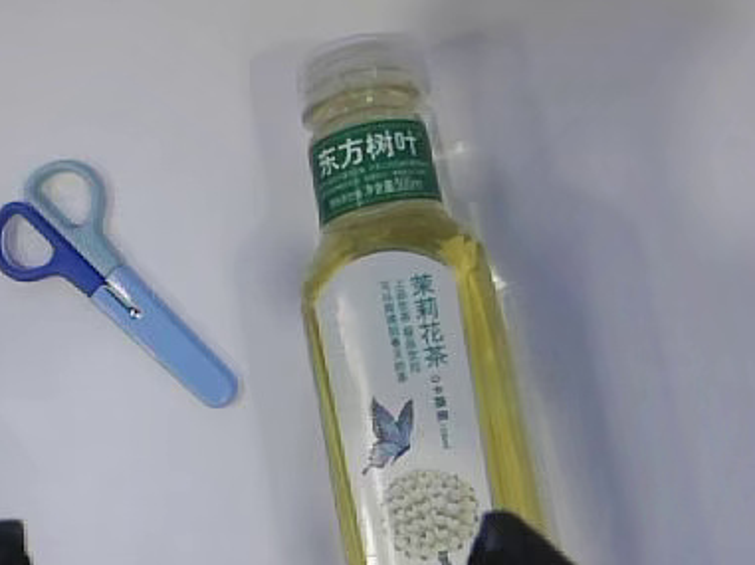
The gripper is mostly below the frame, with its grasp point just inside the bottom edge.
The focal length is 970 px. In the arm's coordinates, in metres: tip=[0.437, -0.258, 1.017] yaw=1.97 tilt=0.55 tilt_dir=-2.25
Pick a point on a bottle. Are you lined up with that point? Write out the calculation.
Bottle: at (429, 447)
Going straight down, the gripper lands at: (395, 454)
Error right in the image ≈ 0.010 m
Error up in the image ≈ 0.002 m
Image right, in the arm's axes = (cos(yaw), sin(yaw)) = (cos(1.97), sin(1.97)) = (-0.389, 0.921)
Image up, in the arm's axes = (-sin(yaw), cos(yaw)) = (-0.921, -0.389)
Move = error right × image right + error up × image up = 0.010 × (-0.389, 0.921) + 0.002 × (-0.921, -0.389) = (-0.006, 0.008) m
Target = tip + move = (0.437, -0.258) + (-0.006, 0.008) = (0.431, -0.250) m
Distance to move = √((-0.006)² + 0.008²) = 0.010 m
Lined up (within 0.02 m)? 0.010 < 0.02, so yes
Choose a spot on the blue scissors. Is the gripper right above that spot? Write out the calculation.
Blue scissors: at (84, 258)
Going straight down, the gripper lands at: (395, 454)
Error right in the image ≈ -0.128 m
Error up in the image ≈ 0.070 m
Image right, in the arm's axes = (cos(yaw), sin(yaw)) = (cos(1.97), sin(1.97)) = (-0.389, 0.921)
Image up, in the arm's axes = (-sin(yaw), cos(yaw)) = (-0.921, -0.389)
Move = error right × image right + error up × image up = -0.128 × (-0.389, 0.921) + 0.070 × (-0.921, -0.389) = (-0.015, -0.145) m
Target = tip + move = (0.437, -0.258) + (-0.015, -0.145) = (0.422, -0.403) m
Distance to move = √((-0.015)² + (-0.145)²) = 0.146 m
Lined up (within 0.02 m)? 0.146 ≥ 0.02, so no
